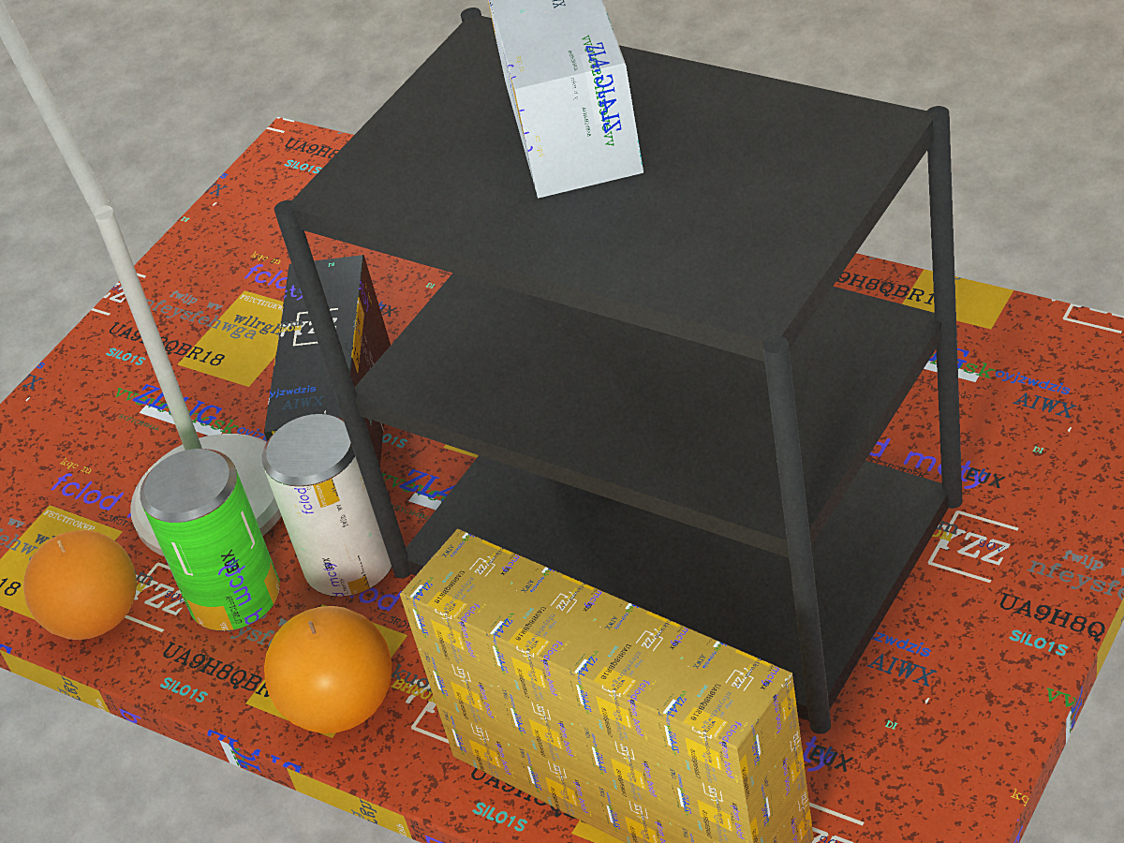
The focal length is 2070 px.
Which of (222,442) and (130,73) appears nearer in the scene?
(222,442)

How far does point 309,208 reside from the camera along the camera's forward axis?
1.213 meters

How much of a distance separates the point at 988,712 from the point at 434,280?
1.984ft

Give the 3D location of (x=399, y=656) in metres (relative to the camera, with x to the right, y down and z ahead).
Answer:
(-0.110, 0.158, 1.394)

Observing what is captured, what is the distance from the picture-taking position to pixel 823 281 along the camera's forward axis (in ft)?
3.619

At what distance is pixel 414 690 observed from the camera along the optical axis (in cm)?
137.1

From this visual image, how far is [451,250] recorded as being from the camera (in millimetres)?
1165

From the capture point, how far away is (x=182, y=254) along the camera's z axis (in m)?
1.742

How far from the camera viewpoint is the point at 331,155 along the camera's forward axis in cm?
180.6

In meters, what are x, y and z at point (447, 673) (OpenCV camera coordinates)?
(-0.069, 0.152, 1.249)

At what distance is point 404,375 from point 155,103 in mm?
2250

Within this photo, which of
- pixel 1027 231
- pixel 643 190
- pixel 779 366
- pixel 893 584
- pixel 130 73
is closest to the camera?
pixel 779 366

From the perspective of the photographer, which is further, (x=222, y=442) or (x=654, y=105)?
(x=222, y=442)

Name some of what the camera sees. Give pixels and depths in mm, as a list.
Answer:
- can [325, 505]: 1370 mm

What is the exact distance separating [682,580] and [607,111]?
0.365 metres

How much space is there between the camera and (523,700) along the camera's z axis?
1.211m

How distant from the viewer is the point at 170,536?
4.473 ft

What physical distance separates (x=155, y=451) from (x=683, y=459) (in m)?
0.508
